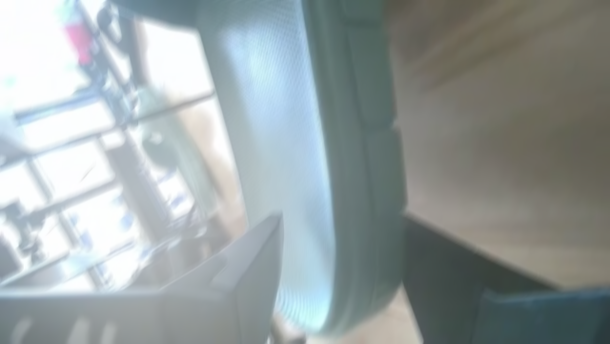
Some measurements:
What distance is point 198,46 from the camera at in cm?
28.8 cm
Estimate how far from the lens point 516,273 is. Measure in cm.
6.5 cm
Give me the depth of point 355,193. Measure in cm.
8.2 cm
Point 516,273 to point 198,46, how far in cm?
30.2 cm
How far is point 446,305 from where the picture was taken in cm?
7.1 cm
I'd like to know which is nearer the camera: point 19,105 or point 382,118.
point 382,118
